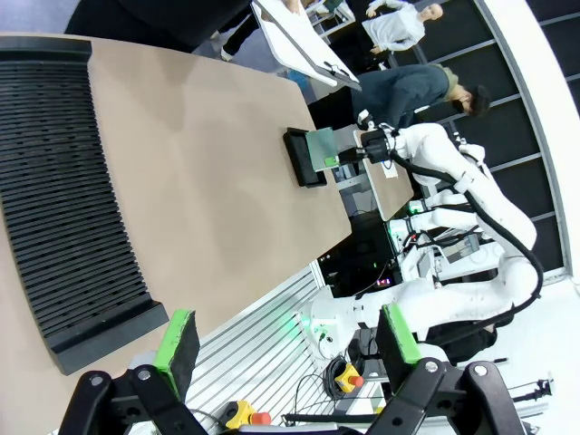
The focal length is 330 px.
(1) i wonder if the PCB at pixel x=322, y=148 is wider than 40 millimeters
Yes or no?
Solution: yes
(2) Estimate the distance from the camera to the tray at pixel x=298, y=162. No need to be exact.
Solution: In camera coordinates, the tray at pixel x=298, y=162 has a depth of 940 millimeters.
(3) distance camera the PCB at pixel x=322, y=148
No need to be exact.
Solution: The PCB at pixel x=322, y=148 lies at roughly 960 millimeters from the camera.
